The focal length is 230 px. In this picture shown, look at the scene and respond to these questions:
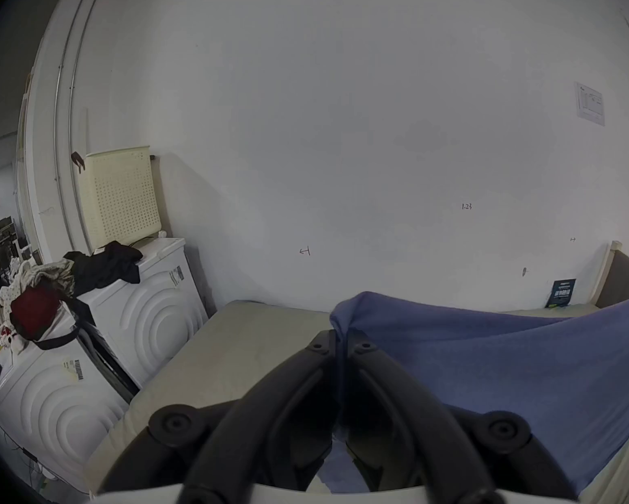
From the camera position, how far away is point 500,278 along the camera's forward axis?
754 mm

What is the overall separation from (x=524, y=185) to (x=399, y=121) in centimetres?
54.0

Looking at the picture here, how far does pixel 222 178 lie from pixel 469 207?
1.01 m

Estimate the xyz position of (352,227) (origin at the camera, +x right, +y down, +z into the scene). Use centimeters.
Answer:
(14.2, -9.5, 86.1)

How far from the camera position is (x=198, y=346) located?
813 mm

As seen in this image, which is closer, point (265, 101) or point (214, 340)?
point (265, 101)

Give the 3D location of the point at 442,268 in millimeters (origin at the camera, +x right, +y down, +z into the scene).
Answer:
(507, 74, 818)

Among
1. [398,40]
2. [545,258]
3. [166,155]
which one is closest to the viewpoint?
[398,40]

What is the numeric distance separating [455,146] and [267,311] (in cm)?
101.1

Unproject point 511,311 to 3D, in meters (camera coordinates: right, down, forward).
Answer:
(0.905, 0.301, 0.782)

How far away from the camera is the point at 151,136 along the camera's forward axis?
3.178 ft

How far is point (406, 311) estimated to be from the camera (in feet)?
0.45

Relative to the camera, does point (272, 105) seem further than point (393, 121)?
Yes

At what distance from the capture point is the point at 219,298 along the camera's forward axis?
125.7 cm

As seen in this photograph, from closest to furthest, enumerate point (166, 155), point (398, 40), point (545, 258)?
point (398, 40) < point (545, 258) < point (166, 155)

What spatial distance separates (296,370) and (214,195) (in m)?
1.06

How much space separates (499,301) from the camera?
792 millimetres

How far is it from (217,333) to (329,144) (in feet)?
2.84

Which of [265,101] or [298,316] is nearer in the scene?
[265,101]

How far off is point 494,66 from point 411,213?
66.2 centimetres

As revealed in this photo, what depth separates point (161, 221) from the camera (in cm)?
113.1

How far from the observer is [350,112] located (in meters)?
0.69

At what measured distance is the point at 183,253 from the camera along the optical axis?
101.1 cm
